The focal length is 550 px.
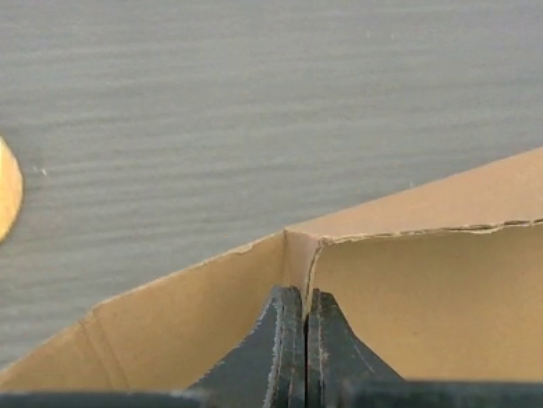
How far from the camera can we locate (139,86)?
1.336ft

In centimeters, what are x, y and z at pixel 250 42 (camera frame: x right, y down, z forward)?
(-1.6, -12.7, 44.1)

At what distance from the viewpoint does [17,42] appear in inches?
16.93

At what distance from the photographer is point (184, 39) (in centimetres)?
44.0

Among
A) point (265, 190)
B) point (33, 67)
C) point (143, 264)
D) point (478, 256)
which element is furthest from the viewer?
point (33, 67)

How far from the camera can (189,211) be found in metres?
0.34

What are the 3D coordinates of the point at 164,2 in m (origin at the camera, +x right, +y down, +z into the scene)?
(-0.087, -0.165, 0.466)

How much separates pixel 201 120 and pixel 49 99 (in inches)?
4.22

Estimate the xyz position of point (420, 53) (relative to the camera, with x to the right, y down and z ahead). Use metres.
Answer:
(0.122, -0.122, 0.443)

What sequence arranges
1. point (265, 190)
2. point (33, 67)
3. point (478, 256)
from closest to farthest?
point (478, 256), point (265, 190), point (33, 67)

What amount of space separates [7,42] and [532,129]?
400 mm

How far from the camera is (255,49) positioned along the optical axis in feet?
1.43

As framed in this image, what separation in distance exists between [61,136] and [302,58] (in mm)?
186

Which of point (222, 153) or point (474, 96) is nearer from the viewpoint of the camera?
point (222, 153)

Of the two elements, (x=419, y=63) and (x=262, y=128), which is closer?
(x=262, y=128)

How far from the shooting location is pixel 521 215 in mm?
146

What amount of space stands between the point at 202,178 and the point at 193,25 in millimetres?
155

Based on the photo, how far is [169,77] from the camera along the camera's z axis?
414 millimetres

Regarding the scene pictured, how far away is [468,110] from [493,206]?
0.909 ft

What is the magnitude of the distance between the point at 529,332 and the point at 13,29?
1.374ft

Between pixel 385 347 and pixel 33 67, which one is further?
pixel 33 67

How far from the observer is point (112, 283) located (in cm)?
31.5

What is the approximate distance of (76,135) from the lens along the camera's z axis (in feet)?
1.24
